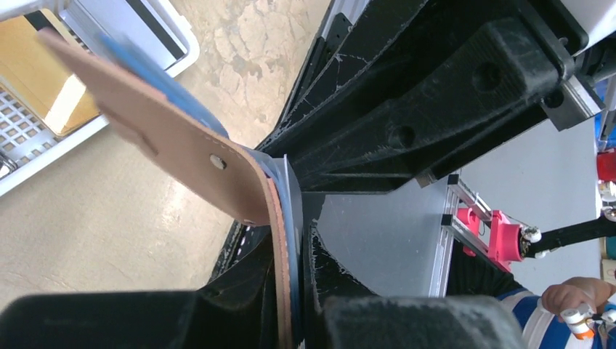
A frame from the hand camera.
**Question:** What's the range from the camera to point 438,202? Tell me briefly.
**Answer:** I'd estimate 0.769 m.

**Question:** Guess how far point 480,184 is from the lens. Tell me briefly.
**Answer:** I'd estimate 2.512 m.

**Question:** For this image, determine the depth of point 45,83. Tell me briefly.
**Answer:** Roughly 0.251 m from the viewpoint.

